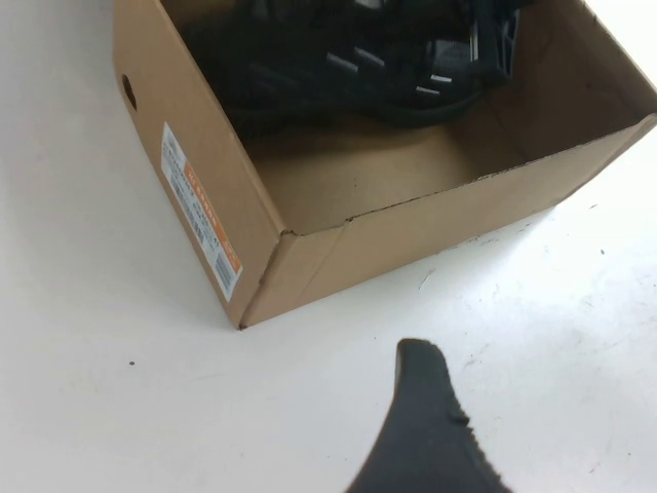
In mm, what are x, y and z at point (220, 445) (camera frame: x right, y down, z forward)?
(-62, 109, 368)

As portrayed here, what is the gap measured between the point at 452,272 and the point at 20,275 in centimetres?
30.0

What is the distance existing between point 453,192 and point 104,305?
222mm

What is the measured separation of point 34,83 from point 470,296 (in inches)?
13.93

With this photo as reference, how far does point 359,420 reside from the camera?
401 millimetres

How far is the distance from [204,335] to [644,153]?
18.72 inches

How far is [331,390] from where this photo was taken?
0.405 meters

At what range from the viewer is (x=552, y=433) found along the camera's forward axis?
1.446 ft

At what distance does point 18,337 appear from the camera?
0.363 meters

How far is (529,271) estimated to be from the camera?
504 mm

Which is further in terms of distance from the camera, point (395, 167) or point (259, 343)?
point (395, 167)

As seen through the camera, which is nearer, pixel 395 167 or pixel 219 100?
pixel 219 100

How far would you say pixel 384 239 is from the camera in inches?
14.64

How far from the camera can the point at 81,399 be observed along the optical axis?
1.174 ft

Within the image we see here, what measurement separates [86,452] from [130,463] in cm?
2.5

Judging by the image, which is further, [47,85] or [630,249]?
[630,249]

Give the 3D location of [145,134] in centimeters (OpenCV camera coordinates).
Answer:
(-12.4, -8.8, 43.3)

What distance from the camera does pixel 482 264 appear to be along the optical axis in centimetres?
49.3

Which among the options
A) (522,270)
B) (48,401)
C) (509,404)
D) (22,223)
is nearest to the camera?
(48,401)

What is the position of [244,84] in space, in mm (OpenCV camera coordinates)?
(-53, -117, 414)

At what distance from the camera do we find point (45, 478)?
13.16 inches

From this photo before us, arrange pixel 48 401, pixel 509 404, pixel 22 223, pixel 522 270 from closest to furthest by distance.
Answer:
1. pixel 48 401
2. pixel 22 223
3. pixel 509 404
4. pixel 522 270

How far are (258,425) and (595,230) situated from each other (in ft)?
1.145
